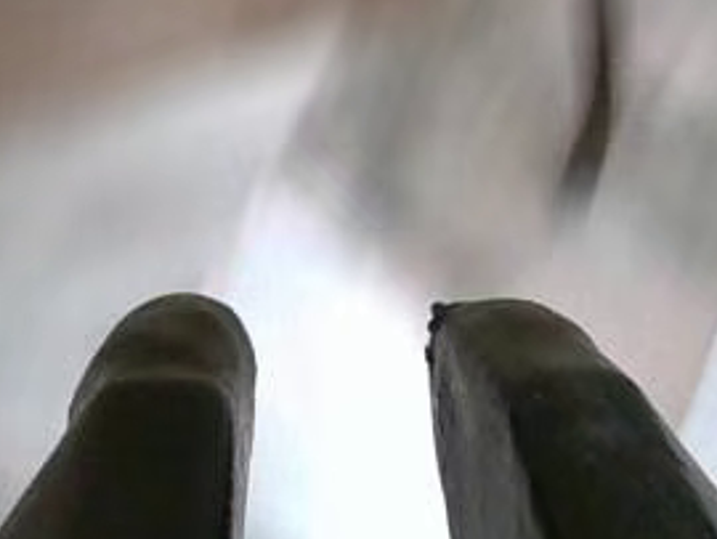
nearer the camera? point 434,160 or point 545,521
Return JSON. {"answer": "point 545,521"}
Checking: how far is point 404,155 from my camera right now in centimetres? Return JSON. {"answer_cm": 72.3}
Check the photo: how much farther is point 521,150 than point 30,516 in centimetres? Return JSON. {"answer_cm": 66.6}
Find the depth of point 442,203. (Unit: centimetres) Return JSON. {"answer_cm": 71.9}
